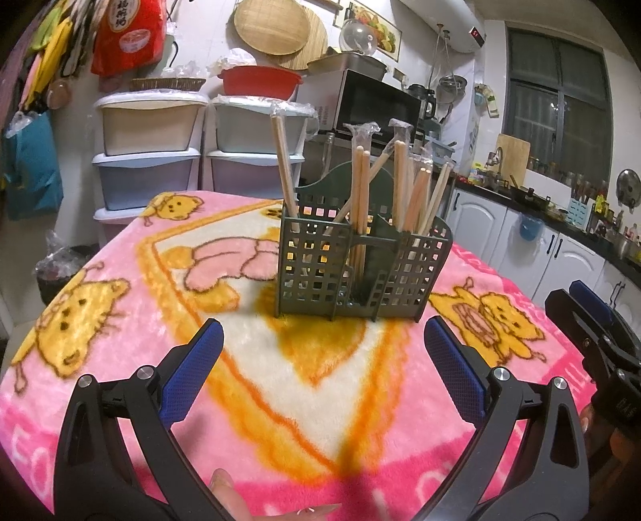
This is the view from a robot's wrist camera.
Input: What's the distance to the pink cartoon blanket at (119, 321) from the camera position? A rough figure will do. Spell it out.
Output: one hundred eighty-one millimetres
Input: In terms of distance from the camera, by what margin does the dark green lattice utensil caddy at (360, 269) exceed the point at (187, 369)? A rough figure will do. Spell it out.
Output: one hundred sixty-eight millimetres
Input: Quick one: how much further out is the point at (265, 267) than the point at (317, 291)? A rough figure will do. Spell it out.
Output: ninety millimetres
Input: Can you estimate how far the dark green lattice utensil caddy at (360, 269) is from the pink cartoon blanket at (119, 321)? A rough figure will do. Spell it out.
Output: two hundred fifty-three millimetres
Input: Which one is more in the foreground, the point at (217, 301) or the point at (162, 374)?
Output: the point at (162, 374)
